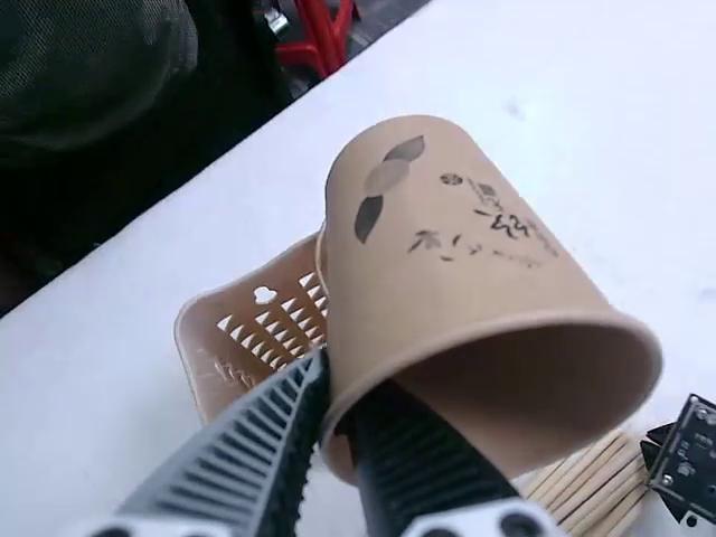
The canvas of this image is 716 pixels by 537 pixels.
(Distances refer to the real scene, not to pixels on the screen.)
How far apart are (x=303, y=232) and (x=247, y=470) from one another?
340 mm

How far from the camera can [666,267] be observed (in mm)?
359

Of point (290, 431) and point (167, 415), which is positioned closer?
point (290, 431)

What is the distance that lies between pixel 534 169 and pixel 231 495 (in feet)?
1.260

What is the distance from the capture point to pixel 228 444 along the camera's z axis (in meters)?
0.096

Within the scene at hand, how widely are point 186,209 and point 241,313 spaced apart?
226 millimetres

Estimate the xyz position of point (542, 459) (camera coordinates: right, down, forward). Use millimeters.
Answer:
(54, 55, 148)

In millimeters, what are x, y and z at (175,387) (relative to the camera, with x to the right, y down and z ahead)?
(-138, 89, 384)

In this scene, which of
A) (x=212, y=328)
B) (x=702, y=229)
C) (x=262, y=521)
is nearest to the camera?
(x=262, y=521)

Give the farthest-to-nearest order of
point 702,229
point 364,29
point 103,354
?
point 364,29 → point 103,354 → point 702,229

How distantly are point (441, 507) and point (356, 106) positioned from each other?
430 mm

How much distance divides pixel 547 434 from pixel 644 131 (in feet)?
1.150

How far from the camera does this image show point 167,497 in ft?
0.273

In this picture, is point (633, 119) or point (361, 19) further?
point (361, 19)

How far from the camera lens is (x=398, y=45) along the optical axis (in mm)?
494

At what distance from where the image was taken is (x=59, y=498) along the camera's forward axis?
14.29 inches

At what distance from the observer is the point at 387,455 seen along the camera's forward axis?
0.099 metres

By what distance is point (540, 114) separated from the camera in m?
0.432

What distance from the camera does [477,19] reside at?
1.608 ft

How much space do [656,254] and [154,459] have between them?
1.273ft

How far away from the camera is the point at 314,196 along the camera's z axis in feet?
1.430

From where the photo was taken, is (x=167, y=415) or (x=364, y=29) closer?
(x=167, y=415)

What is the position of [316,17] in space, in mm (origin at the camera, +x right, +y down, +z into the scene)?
(-92, -561, 1130)
